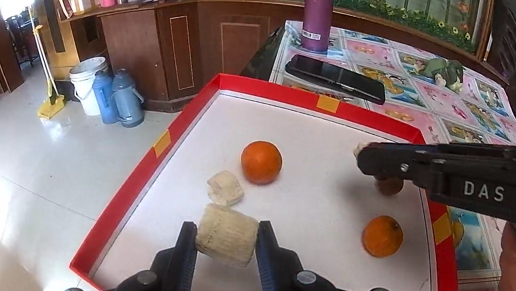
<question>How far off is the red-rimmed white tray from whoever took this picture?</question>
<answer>212 mm</answer>
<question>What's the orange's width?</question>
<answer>33 mm</answer>
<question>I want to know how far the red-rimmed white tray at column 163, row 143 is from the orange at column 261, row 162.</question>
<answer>84 mm</answer>
